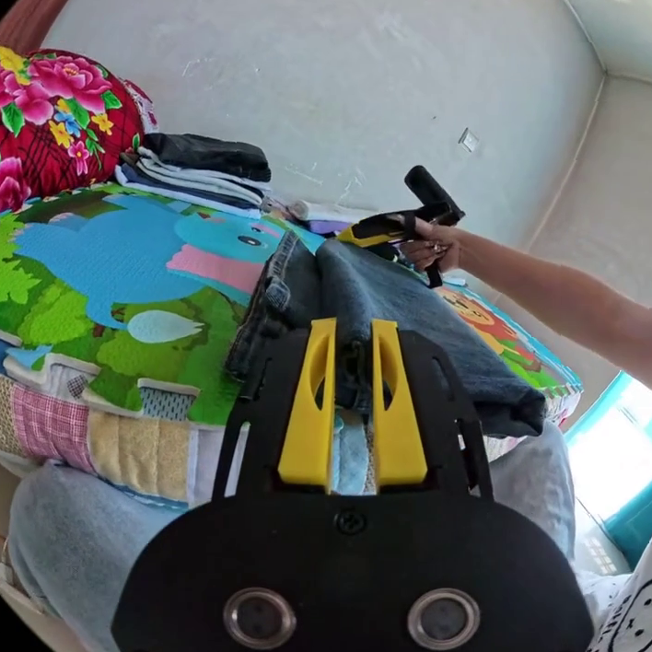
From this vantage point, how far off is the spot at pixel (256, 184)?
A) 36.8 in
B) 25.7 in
B

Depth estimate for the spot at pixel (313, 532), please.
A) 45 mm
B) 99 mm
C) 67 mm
A

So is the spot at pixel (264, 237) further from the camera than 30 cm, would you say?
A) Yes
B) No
A

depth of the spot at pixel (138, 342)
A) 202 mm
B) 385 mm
A

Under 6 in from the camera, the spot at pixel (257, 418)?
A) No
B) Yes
B

